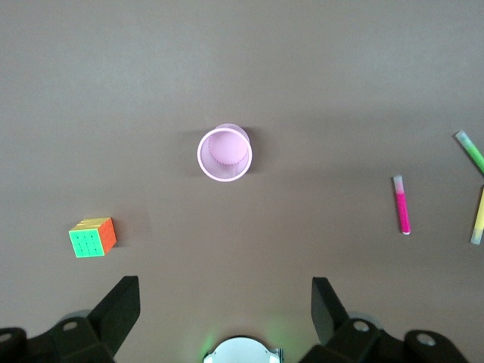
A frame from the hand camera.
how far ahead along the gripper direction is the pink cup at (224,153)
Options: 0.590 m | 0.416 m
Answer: 0.416 m
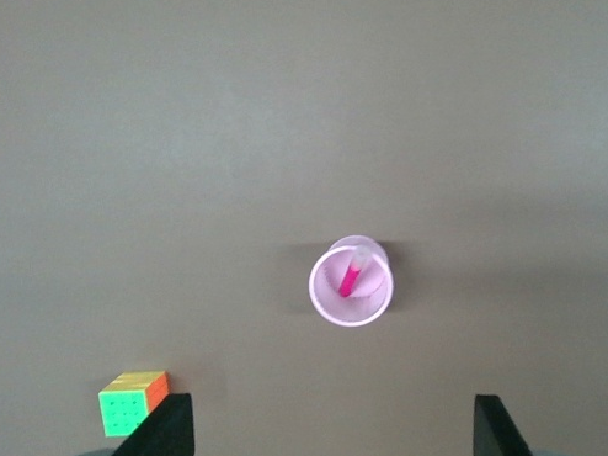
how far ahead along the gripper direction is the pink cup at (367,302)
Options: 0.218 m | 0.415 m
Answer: 0.415 m
